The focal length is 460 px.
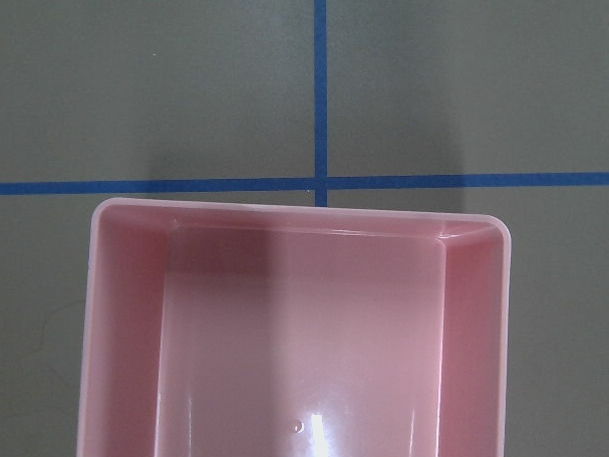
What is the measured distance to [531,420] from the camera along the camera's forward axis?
0.359 meters

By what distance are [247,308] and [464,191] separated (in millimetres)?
196

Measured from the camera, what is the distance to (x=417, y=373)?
362mm

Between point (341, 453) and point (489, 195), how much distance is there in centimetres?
23.4

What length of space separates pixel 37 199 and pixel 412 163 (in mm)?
312

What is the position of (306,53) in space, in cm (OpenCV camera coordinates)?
(0.2, -14.2, 37.9)

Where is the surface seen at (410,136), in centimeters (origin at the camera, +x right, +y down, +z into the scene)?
(8.5, -7.4, 37.2)

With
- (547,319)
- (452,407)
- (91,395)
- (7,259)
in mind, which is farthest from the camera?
(7,259)

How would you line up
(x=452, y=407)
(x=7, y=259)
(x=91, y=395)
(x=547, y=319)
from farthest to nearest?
(x=7, y=259) > (x=547, y=319) > (x=452, y=407) > (x=91, y=395)

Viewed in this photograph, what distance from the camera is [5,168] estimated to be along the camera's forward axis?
0.391 metres

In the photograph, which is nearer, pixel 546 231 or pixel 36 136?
pixel 546 231

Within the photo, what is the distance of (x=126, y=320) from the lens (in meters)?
0.320

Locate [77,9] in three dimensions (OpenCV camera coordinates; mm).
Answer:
(-192, -185, 392)

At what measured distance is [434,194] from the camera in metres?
0.369

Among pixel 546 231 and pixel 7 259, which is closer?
pixel 546 231

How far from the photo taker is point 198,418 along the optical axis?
0.370 metres

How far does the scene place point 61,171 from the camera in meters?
0.388

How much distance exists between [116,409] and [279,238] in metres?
0.167

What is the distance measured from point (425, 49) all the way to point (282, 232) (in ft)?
0.613

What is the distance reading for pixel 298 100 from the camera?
0.378 m

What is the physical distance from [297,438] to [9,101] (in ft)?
1.204

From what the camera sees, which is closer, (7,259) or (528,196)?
(528,196)

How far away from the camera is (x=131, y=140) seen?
385 millimetres
